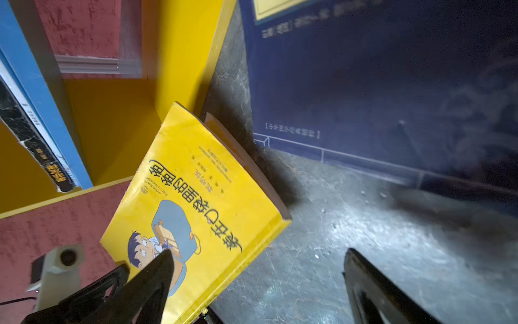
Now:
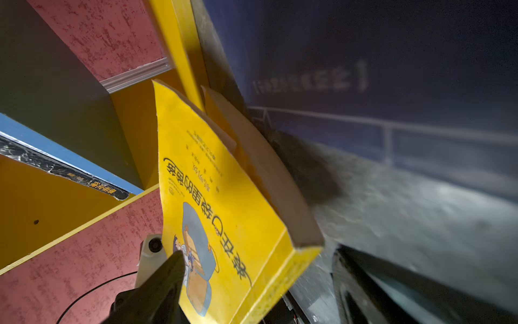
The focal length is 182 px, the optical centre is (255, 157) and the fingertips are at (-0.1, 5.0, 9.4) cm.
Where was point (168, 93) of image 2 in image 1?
[187, 115]
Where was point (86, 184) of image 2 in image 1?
[44, 164]
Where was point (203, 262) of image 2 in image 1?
[181, 248]
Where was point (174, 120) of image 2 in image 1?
[184, 135]
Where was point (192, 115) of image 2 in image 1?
[211, 138]
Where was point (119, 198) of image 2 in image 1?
[62, 189]
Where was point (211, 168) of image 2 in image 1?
[220, 176]
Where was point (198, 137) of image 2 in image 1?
[212, 153]
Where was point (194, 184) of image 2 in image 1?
[190, 186]
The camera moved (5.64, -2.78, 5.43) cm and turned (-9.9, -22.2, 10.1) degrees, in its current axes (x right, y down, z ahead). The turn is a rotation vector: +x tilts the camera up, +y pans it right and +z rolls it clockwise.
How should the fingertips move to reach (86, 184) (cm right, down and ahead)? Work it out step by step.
Match in image 1: (44, 164)
Lens distortion: small
Without the rotation = (44, 164) rotated by (9.9, 22.2, -10.1) degrees = (163, 156)
Disparity in x = 163 - 86 = 77 px
Pixels from centre = 163 - 255 = -92 px
Depth = (focal length × move right - pixels from centre × move ahead) / disparity = (182 × 5.64 - (-92) × 5.43) / 77 = (1026.48 - (-499.56)) / 77 = 1526.04 / 77 = 19.8 cm
Right of the camera ≈ -18.4 cm
Down from the camera ≈ 2.7 cm
Offset = (right, down, depth) - fingertips = (-18.4, 2.7, 19.8) - (-0.1, 5.0, 9.4) = (-18.3, -2.3, 10.4) cm
Is that point where the fingertips would close? no
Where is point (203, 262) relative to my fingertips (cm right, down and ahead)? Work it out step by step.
Match in image 1: (181, 248)
Lens distortion: small
Without the rotation = (181, 248) rotated by (9.9, 22.2, -10.1) degrees = (269, 212)
Disparity in x = 269 - 203 = 66 px
Pixels from centre = 269 - 255 = 14 px
Depth = (focal length × move right - pixels from centre × move ahead) / disparity = (182 × 5.64 - 14 × 5.43) / 66 = (1026.48 - 76.02) / 66 = 950.46 / 66 = 14.4 cm
Right of the camera ≈ -4.2 cm
Down from the camera ≈ 7.7 cm
Offset = (right, down, depth) - fingertips = (-4.2, 7.7, 14.4) - (-0.1, 5.0, 9.4) = (-4.1, 2.7, 5.0) cm
Is that point where the fingertips would close? no
